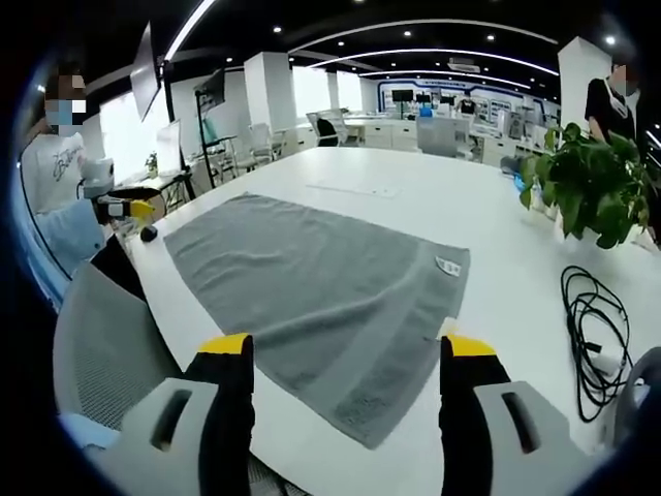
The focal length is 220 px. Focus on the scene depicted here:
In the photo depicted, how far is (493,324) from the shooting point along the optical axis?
0.716 ft

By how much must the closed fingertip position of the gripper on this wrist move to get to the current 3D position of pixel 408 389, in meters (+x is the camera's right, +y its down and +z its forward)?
(0.059, 0.097, 0.050)

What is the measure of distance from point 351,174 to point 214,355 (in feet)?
2.436

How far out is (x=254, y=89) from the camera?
377.9cm

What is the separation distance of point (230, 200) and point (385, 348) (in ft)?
2.178

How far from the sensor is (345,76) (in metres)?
5.876

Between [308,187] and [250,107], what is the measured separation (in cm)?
491.8

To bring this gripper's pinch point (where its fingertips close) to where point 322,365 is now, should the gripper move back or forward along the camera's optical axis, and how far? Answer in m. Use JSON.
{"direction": "forward", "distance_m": 0.085}

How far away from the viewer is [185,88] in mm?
3017

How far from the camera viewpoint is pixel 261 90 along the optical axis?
3740mm

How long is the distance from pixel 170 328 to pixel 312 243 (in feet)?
0.999

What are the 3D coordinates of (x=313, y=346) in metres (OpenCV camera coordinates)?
(-0.031, 0.124, 0.233)

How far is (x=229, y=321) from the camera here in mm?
267

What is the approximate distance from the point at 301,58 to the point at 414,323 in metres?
6.934

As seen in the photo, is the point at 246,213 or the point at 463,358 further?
the point at 246,213

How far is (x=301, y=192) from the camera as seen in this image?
0.641 m

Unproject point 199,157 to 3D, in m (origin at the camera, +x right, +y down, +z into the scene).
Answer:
(-1.702, -1.013, 2.095)

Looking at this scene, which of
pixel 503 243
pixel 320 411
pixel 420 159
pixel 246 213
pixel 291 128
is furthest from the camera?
pixel 291 128

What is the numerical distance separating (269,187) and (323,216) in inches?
13.54

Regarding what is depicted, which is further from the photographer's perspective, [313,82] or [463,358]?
[313,82]

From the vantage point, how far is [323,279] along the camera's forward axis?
0.327 m

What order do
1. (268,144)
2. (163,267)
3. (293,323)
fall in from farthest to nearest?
(268,144)
(163,267)
(293,323)

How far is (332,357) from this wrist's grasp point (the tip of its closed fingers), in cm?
12.1

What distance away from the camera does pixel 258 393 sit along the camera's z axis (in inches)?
7.17

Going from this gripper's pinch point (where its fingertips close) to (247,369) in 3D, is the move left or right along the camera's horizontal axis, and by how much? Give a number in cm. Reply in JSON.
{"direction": "left", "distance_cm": 5.0}

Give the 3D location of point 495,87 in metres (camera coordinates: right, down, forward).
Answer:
(4.635, -4.602, 3.972)

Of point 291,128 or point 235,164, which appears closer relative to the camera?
point 235,164
